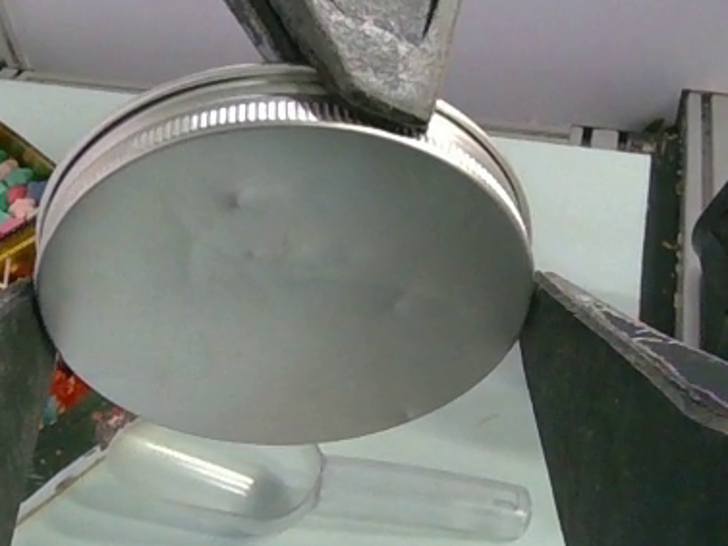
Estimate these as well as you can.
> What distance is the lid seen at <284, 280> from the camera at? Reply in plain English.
The z-distance from the camera to the lid seen at <284, 280> is 0.131 m.
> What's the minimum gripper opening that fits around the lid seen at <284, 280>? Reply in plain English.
For the lid seen at <284, 280>, the width is 0.076 m.
